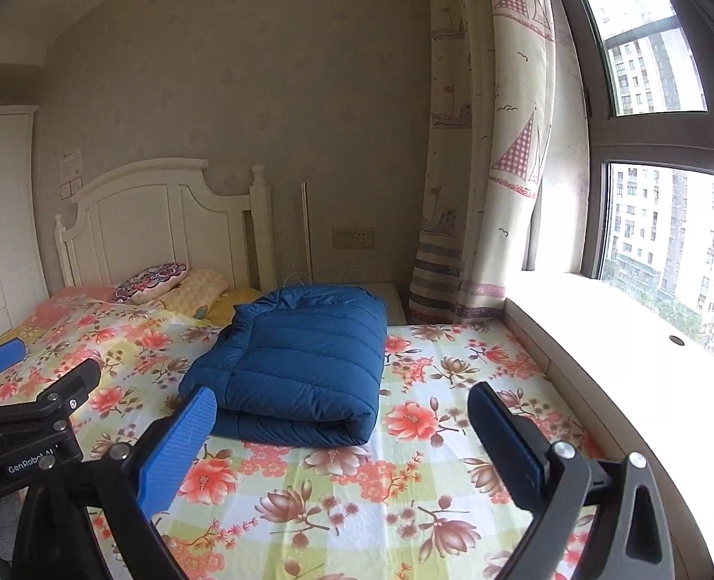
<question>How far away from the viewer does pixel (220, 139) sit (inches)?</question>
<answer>roughly 46.5 in</answer>
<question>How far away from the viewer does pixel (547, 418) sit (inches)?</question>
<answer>roughly 14.4 in</answer>
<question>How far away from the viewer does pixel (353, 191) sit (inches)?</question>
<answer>roughly 49.8 in</answer>
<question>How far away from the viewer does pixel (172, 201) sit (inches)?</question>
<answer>roughly 48.8 in</answer>
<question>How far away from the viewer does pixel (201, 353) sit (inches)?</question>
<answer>roughly 22.5 in</answer>
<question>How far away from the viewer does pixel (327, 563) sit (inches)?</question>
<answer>roughly 8.0 in</answer>
